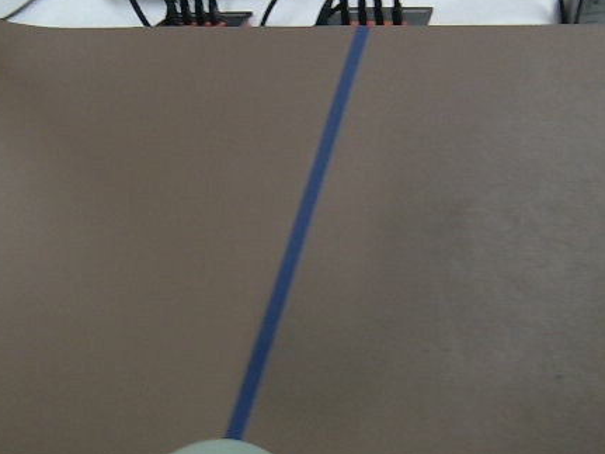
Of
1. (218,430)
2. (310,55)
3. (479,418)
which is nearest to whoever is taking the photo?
(479,418)

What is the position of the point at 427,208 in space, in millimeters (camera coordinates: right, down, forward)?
(74, -11, 387)

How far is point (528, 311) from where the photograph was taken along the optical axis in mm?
344

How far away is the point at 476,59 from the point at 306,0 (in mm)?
250

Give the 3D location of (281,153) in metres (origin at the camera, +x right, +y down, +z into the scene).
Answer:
(-0.014, -0.048, 0.431)

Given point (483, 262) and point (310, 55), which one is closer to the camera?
point (483, 262)

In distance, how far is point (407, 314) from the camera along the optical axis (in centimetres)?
35.7

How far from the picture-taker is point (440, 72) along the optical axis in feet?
1.435

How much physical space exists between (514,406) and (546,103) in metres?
0.191

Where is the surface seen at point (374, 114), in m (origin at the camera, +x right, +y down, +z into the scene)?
(0.047, -0.073, 0.431)

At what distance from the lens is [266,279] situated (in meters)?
0.386

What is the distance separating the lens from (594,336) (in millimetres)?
331

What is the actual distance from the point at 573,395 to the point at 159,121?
1.054ft

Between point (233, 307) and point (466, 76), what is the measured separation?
8.35 inches

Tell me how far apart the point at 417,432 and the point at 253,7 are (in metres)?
0.459

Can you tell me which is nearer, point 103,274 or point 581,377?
point 581,377

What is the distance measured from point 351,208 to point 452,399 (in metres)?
0.129

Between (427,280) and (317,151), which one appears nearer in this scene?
(427,280)

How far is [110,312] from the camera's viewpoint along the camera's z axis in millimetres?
396

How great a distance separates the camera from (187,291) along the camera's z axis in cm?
39.2

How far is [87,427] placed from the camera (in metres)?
0.360

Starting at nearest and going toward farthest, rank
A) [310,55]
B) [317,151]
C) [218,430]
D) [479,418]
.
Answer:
[479,418], [218,430], [317,151], [310,55]

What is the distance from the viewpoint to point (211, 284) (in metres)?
0.391
